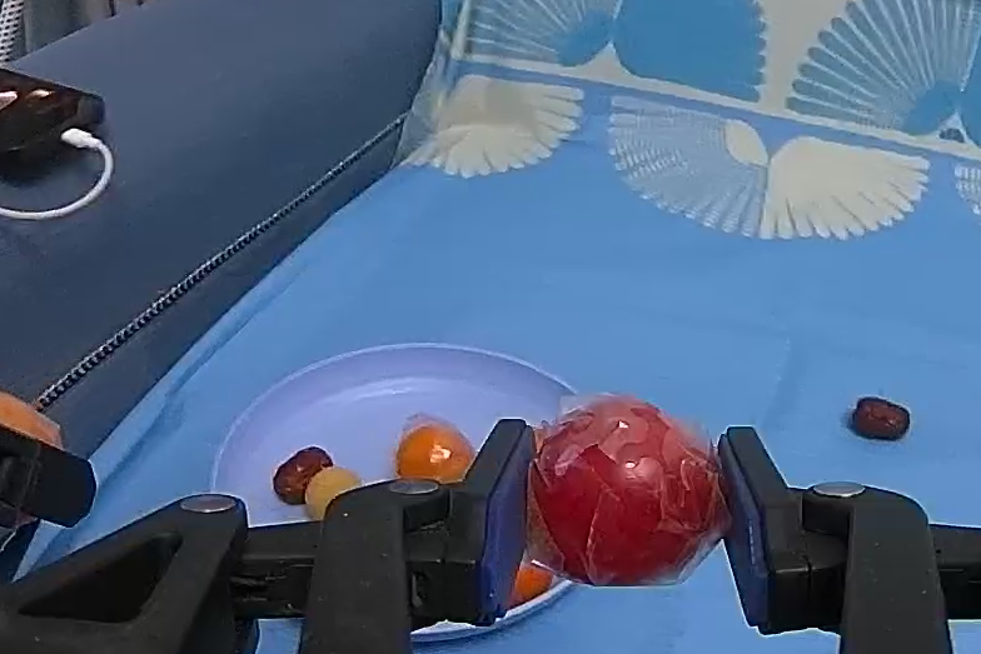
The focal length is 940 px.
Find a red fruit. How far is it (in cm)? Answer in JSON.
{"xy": [625, 485], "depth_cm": 12.6}
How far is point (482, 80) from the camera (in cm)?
83.2
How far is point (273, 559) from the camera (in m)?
0.088
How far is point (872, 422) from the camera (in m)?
0.496
